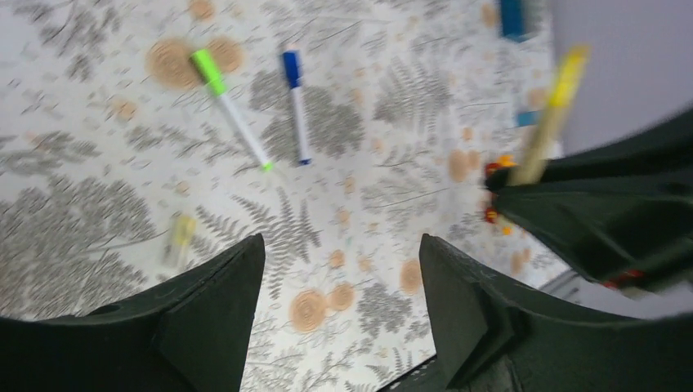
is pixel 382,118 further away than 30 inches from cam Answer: no
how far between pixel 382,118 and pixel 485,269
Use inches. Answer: 12.7 inches
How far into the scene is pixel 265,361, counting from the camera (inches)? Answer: 12.0 inches
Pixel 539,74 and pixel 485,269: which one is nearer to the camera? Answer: pixel 485,269
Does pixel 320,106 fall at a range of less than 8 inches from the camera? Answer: no
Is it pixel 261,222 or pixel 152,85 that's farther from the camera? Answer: pixel 261,222
